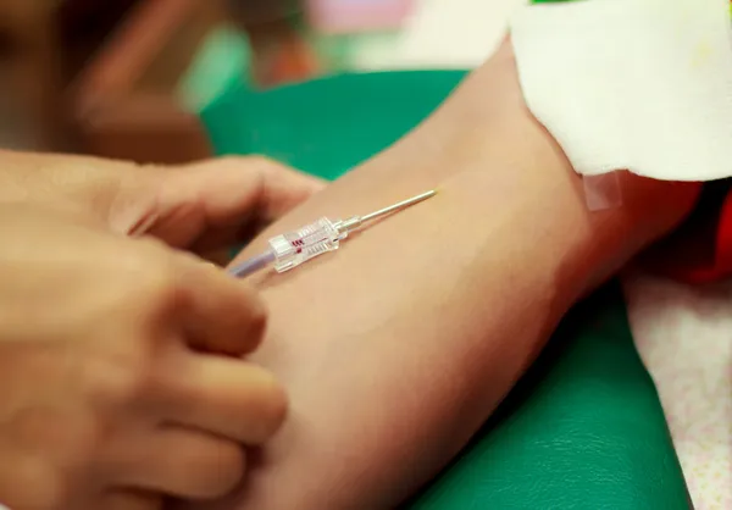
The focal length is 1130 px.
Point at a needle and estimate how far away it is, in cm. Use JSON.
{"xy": [382, 212], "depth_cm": 33.3}
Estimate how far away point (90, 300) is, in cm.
24.9
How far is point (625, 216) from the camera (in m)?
0.343
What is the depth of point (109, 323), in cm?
24.9
